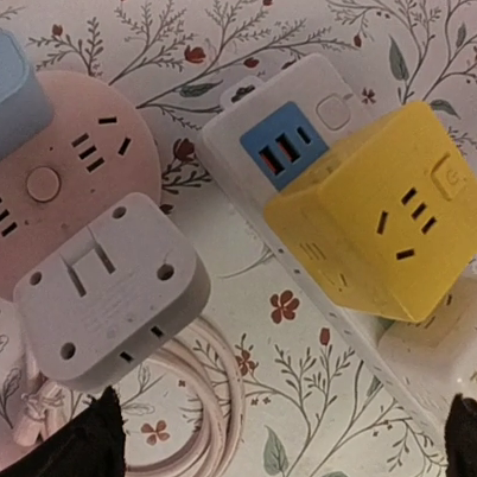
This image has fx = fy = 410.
**For the round pink socket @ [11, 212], give the up-or-down offset from the gripper's boresight in the wrist image. Give it in m.**
A correction of 0.030 meters up.

**Are my finger tips less than 0.04 meters off from the white plug @ [127, 281]? True or false?**
false

**Along the viewing direction, how far away is the round pink socket in m?**
Close to 0.138 meters.

